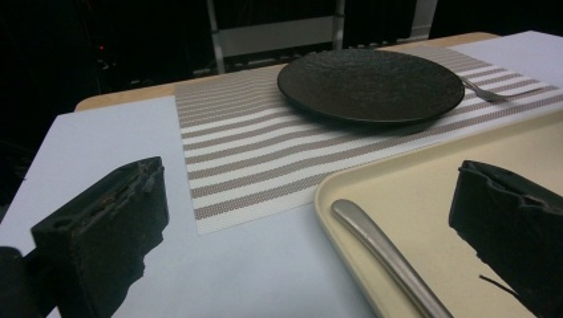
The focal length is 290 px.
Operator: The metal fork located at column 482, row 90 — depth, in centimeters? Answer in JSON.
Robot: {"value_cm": 34.7}
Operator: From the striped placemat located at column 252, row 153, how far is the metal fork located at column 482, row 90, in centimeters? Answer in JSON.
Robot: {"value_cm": 29.2}
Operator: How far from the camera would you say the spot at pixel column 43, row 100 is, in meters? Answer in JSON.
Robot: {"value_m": 1.041}
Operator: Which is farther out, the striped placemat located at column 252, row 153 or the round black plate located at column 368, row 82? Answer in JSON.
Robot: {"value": "round black plate"}
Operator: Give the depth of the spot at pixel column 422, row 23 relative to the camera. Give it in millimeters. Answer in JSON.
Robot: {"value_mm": 2532}
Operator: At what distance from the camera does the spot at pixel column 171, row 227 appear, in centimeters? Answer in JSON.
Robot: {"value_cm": 20.1}
